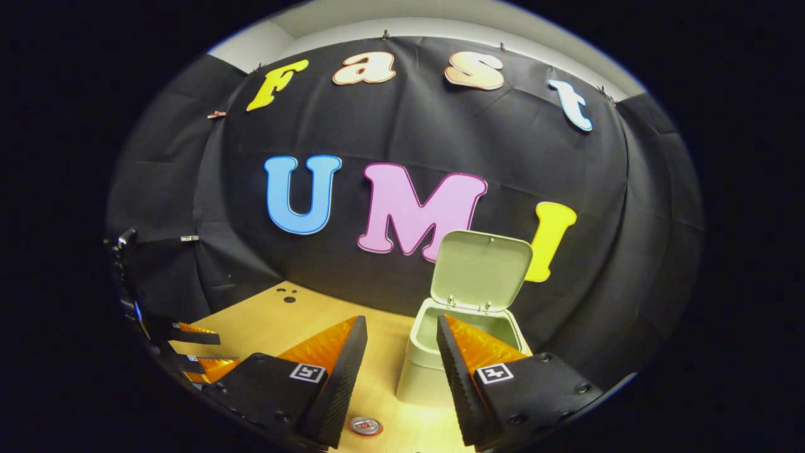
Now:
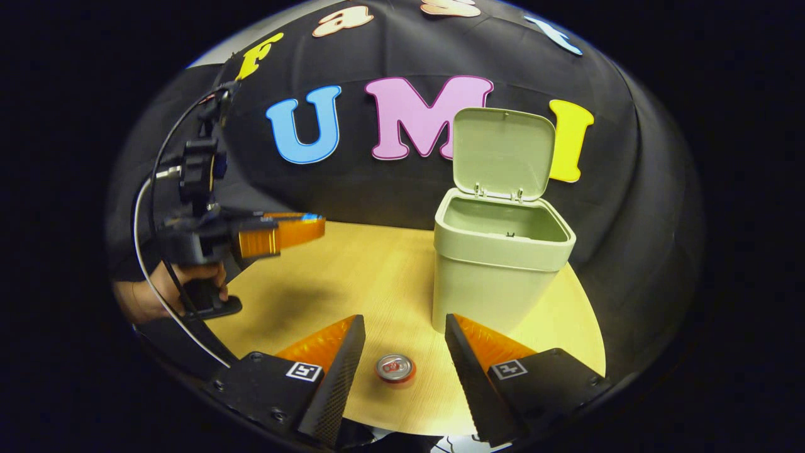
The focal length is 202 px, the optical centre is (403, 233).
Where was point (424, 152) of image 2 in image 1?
[407, 251]
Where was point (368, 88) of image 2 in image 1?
[368, 171]
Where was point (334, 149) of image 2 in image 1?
[322, 227]
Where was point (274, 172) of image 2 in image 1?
[260, 227]
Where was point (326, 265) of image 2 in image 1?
[298, 335]
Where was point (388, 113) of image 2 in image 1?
[380, 205]
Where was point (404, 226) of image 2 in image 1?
[377, 307]
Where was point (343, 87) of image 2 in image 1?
[343, 162]
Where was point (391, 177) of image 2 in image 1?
[372, 265]
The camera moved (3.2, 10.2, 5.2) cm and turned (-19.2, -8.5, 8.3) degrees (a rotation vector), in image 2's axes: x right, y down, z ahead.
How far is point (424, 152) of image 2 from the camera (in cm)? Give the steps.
Same point in image 1: (407, 251)
Lens distortion: too large to triangulate
Depth by eye ≈ 53.3 cm
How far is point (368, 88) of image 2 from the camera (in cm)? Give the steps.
Same point in image 1: (368, 171)
Lens distortion: too large to triangulate
Depth by eye ≈ 42.1 cm
